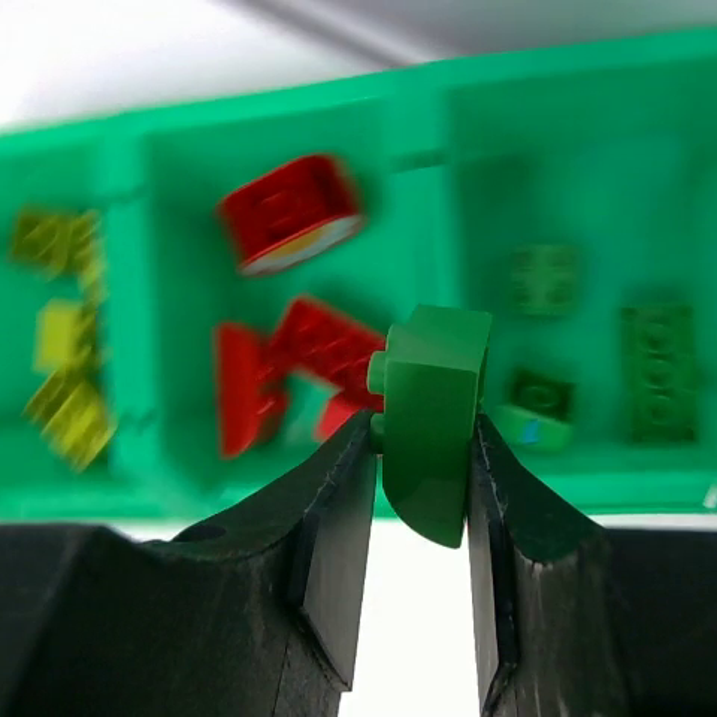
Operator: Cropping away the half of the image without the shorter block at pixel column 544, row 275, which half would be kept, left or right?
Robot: right
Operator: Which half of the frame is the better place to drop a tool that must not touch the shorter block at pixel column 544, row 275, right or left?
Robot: left
